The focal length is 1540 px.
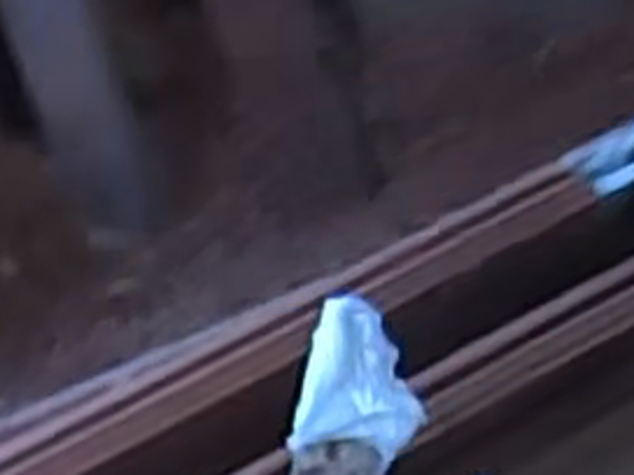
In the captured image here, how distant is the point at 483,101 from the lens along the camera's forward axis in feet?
4.896

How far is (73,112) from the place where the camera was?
53.50 inches

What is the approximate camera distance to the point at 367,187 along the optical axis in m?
1.476

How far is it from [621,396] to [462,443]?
0.092 m

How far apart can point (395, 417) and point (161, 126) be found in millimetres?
950

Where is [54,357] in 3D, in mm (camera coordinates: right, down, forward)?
(-240, 110, 1410)

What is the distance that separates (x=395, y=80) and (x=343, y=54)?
0.193 ft

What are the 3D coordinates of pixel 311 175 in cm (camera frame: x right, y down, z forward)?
(-0.6, -5.9, 145.8)

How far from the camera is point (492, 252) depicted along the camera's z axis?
0.821 meters

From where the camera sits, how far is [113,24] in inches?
54.38

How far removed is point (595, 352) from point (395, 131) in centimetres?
65.5

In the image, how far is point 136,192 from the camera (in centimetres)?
139.5

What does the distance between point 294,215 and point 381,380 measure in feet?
3.216

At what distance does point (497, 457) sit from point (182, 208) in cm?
67.5

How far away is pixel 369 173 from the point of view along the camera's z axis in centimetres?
147.1

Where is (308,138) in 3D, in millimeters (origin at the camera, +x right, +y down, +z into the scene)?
(-8, -93, 1444)

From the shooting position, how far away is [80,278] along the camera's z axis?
1402 millimetres

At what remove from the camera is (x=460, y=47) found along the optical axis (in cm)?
146.2
